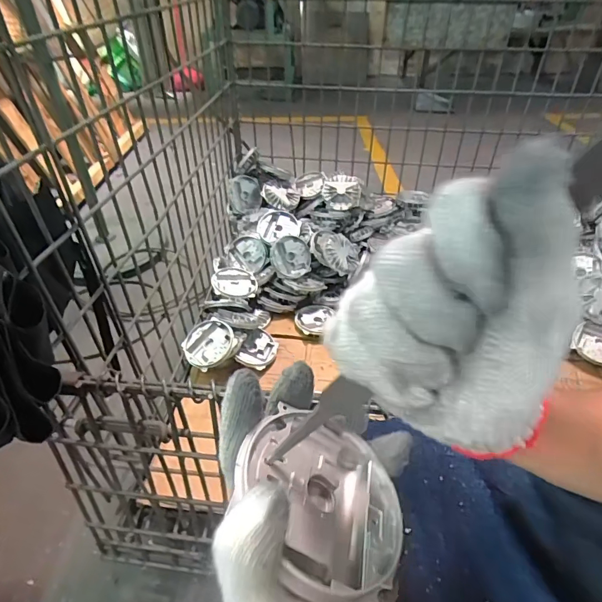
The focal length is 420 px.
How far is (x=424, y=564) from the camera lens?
1.050ft

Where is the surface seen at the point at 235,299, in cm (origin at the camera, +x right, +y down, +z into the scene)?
(-15.4, -0.3, 98.1)

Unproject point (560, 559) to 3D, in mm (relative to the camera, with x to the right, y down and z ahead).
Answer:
(208, 207, 337)

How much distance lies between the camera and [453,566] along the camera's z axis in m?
0.316

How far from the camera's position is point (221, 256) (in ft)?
3.735

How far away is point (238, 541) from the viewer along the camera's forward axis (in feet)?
0.626

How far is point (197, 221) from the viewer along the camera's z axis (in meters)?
1.013

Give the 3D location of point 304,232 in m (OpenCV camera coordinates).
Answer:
(0.008, -0.183, 1.125)

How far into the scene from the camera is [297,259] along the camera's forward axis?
1083 millimetres

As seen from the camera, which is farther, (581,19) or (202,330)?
(581,19)

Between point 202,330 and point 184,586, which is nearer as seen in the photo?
point 184,586

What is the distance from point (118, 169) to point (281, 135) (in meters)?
1.640

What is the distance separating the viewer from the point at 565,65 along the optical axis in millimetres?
1086

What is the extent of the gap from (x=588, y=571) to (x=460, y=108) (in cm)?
120.7

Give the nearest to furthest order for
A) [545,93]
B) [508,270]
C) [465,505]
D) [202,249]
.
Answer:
[508,270] → [465,505] → [202,249] → [545,93]

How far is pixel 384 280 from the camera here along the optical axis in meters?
0.169

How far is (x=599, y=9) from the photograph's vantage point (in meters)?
1.059

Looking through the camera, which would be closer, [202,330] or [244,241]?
[202,330]

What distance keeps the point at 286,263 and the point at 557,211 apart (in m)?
0.931

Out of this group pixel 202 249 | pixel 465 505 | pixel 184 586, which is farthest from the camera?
pixel 202 249

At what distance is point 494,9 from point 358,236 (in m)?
0.680

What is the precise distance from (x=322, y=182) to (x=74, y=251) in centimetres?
86.9

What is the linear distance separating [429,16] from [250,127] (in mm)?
635
